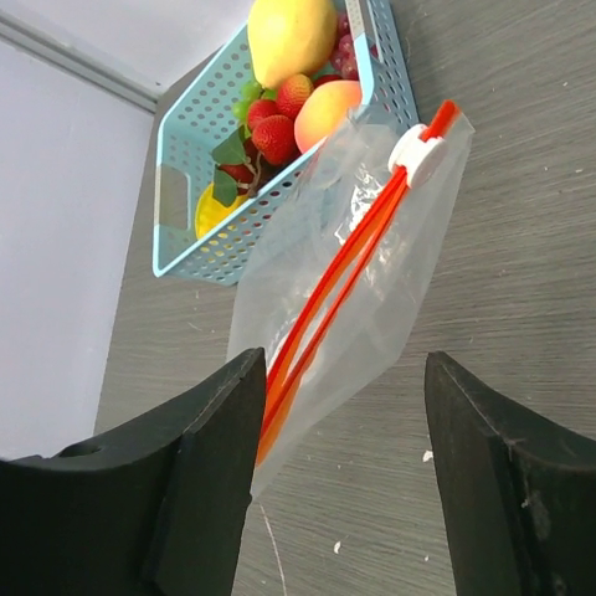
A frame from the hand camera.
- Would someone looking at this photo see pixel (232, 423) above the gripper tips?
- No.
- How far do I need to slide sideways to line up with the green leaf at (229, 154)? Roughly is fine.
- The side-to-side move that centers the gripper on the green leaf at (229, 154) is 10cm to the left.
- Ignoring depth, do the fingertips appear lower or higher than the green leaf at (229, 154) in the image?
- In the image, the fingertips appear lower than the green leaf at (229, 154).
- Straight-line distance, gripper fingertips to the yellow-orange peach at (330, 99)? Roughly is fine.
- Measured from the fingertips, the yellow-orange peach at (330, 99) is 27cm away.
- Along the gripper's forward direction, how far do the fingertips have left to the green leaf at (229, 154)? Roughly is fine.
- Looking down the gripper's axis, the fingertips are behind the green leaf at (229, 154) by 28cm.
